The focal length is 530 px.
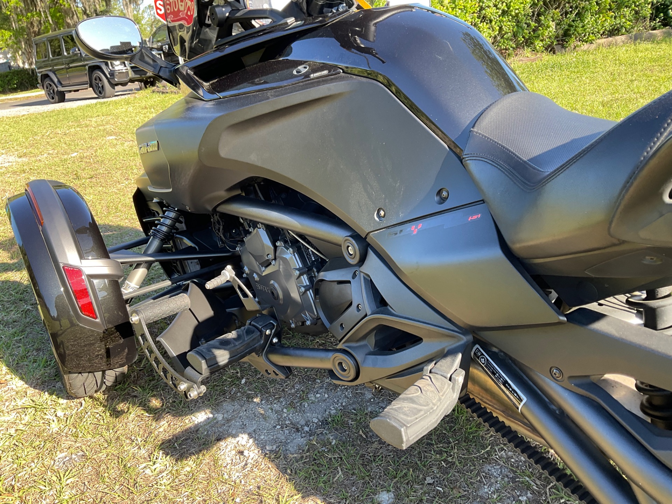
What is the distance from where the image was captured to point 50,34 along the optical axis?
15.1m

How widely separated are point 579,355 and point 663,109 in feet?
1.88

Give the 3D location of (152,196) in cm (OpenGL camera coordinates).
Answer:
(-91, 27, -263)

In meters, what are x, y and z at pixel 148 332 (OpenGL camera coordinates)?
(-0.67, -0.29, -1.90)

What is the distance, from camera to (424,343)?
1.53 metres

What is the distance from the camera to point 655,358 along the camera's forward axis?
114 centimetres

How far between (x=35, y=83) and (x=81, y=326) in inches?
1165

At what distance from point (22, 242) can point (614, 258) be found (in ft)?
6.84

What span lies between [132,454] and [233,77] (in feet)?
4.96

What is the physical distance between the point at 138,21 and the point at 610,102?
36451mm

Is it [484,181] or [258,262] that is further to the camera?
[258,262]

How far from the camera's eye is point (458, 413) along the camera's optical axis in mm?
2172

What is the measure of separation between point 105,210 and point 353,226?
4.09 m

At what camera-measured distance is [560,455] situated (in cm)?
130

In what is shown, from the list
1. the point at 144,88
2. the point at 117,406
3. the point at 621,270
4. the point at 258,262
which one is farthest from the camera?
the point at 144,88

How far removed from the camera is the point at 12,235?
4.48m

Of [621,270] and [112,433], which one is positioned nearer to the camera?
[621,270]

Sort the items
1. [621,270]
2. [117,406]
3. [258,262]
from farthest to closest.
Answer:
[117,406]
[258,262]
[621,270]

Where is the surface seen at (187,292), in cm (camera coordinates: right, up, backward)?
(-60, -16, -213)

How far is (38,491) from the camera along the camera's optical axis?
6.47ft

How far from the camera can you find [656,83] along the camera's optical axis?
6.93 m

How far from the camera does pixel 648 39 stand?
1076 cm

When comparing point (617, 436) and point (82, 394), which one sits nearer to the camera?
point (617, 436)
